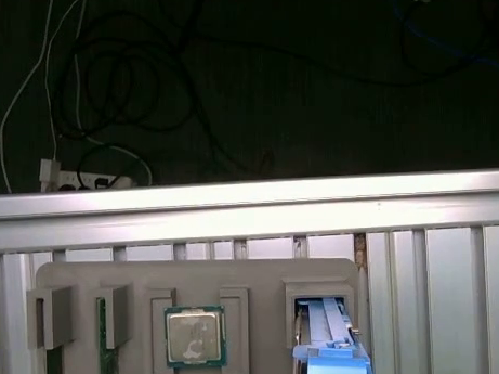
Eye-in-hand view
Can I get the width of the processor chip?
1. 1.0 centimetres
2. 3.5 centimetres
3. 1.8 centimetres
2

What's the straight distance from the processor chip at (x=194, y=327) over to the grey parts tray at (x=95, y=313)?
1. 6.6 centimetres
2. 13.2 centimetres
1

At what distance from the camera does the grey parts tray appear?
1. 54.6 centimetres
2. 27.1 centimetres
2

